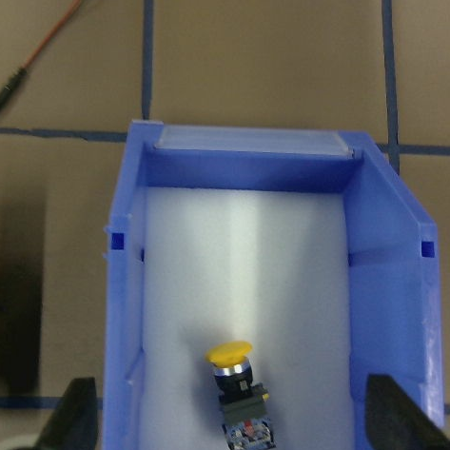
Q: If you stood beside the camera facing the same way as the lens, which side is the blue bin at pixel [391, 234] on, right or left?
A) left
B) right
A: B) right
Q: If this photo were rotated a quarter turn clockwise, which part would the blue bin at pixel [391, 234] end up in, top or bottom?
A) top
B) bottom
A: B) bottom
